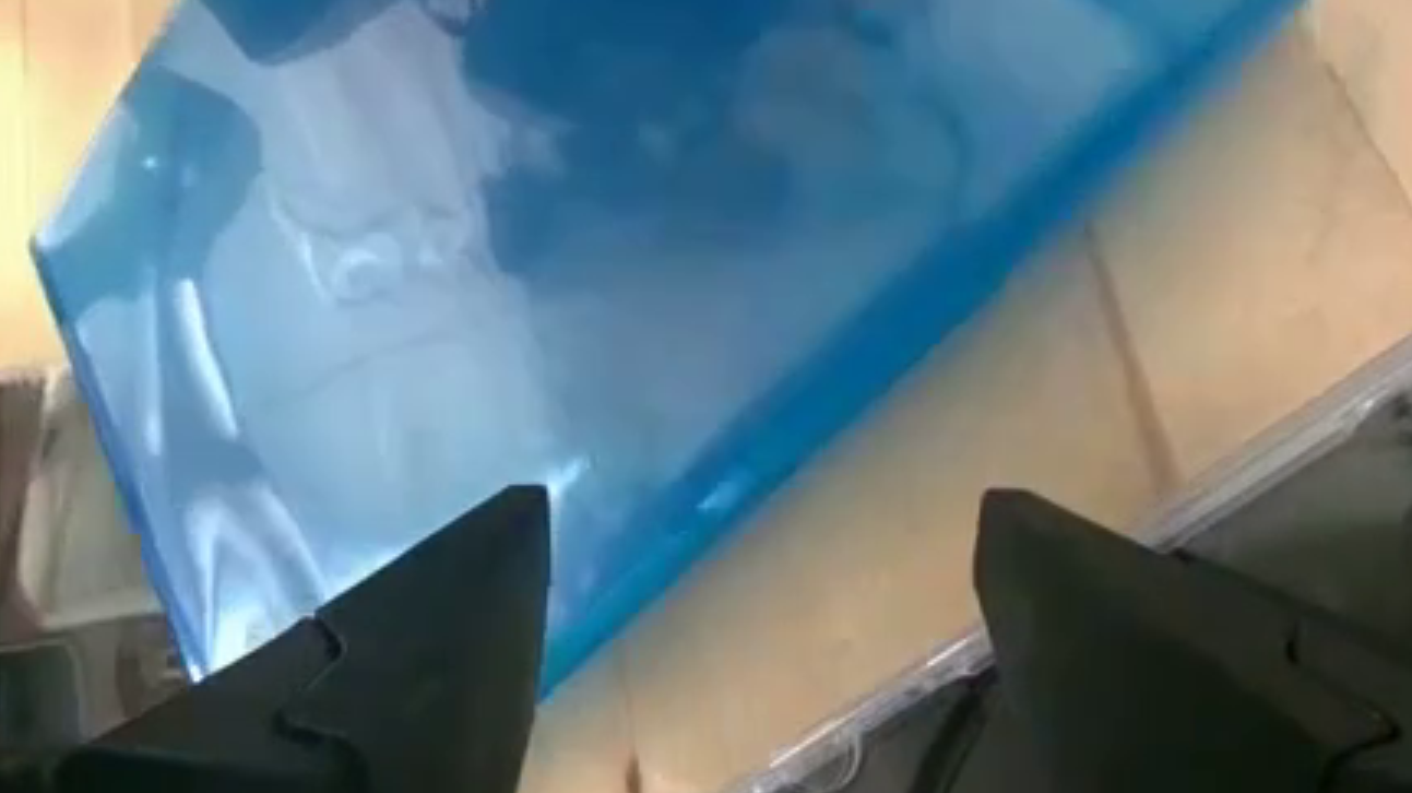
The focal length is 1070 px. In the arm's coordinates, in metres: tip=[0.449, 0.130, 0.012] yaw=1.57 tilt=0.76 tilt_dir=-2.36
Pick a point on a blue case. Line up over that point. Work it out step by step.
Blue case: at (676, 40)
Spot straight below the gripper: (862, 525)
Error right in the image ≈ -0.019 m
Error up in the image ≈ 0.061 m
Image right, in the arm's axes = (cos(yaw), sin(yaw)) = (cos(1.57), sin(1.57)) = (0.001, 1.000)
Image up, in the arm's axes = (-sin(yaw), cos(yaw)) = (-1.000, 0.001)
Move = error right * image right + error up * image up = -0.019 * (0.001, 1.000) + 0.061 * (-1.000, 0.001) = (-0.061, -0.019) m
Goal = tip + move = (0.449, 0.130) + (-0.061, -0.019) = (0.388, 0.111) m
Distance to move = sqrt((-0.061)^2 + (-0.019)^2) = 0.064 m
Lined up already (within 0.02 m)? 0.064 >= 0.02, so no
